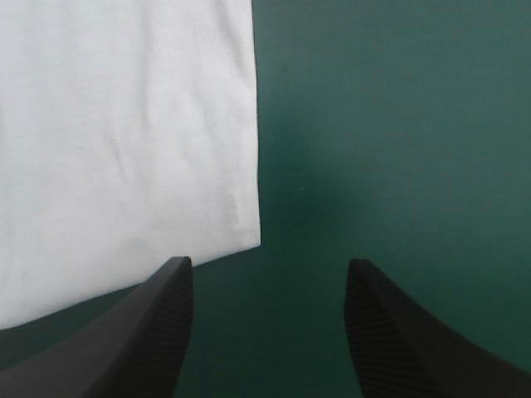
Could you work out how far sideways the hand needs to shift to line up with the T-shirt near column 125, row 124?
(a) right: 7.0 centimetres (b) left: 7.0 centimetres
(b) left: 7.0 centimetres
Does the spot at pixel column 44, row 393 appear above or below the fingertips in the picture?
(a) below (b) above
(a) below
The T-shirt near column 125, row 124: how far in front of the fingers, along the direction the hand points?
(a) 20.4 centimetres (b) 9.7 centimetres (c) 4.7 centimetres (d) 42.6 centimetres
(b) 9.7 centimetres
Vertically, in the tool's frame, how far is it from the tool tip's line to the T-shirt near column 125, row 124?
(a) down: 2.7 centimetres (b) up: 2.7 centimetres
(b) up: 2.7 centimetres
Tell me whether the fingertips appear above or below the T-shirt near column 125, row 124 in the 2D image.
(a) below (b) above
(a) below
